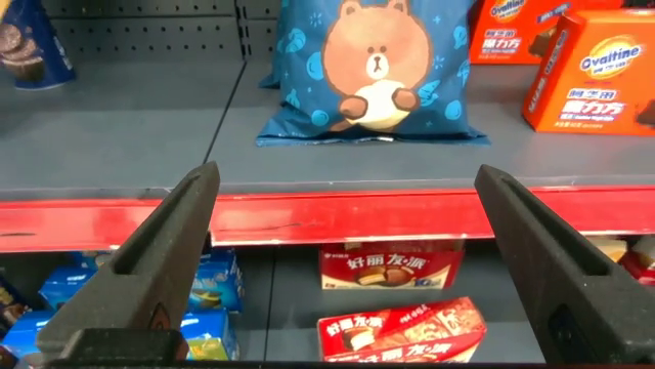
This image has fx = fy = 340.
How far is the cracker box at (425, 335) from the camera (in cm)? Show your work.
Real size ≈ 24.5 cm
Edges: (321, 351), (485, 326)
Size in pixels = √((485 − 321)² + (351 − 326)²) = 166 px
Distance from the camera = focal length × real size / size in pixels = 340 × 24.5 / 166 = 50.2 cm
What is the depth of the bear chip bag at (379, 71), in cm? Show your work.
Real size ≈ 15.8 cm
Edges: (282, 73), (469, 71)
Size in pixels = √((469 − 282)² + (73 − 71)²) = 187 px
Distance from the camera = focal length × real size / size in pixels = 340 × 15.8 / 187 = 28.7 cm
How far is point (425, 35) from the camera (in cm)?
26.0
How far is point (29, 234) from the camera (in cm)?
26.8
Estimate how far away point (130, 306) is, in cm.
6.7
